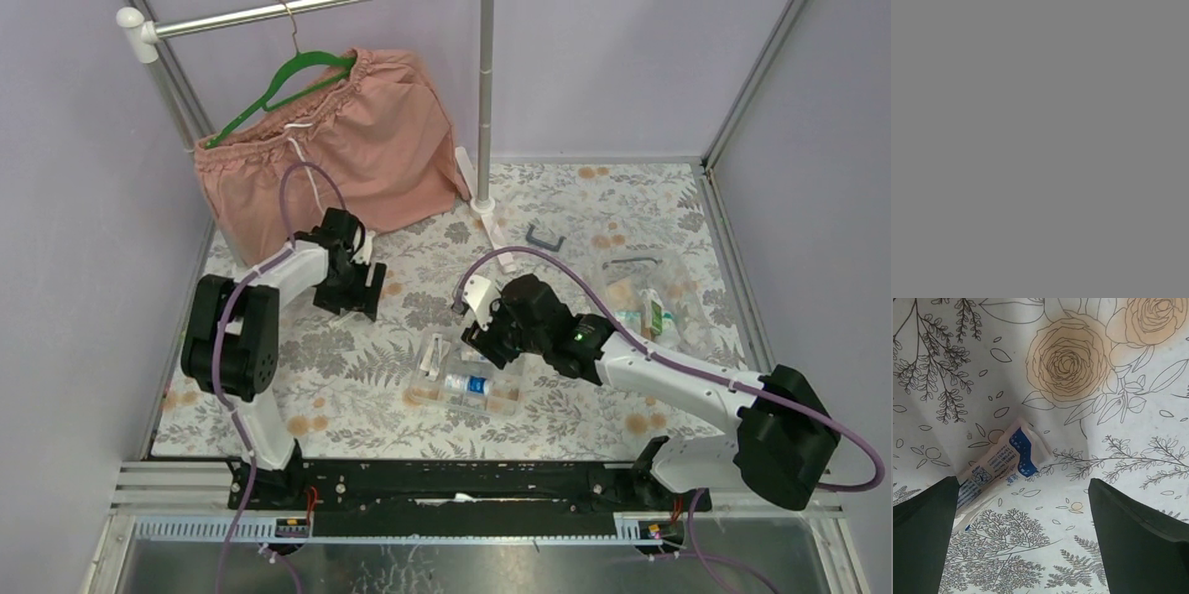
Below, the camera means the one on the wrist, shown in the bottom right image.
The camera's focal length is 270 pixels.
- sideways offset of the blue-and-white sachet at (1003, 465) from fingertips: 0.011m to the left.
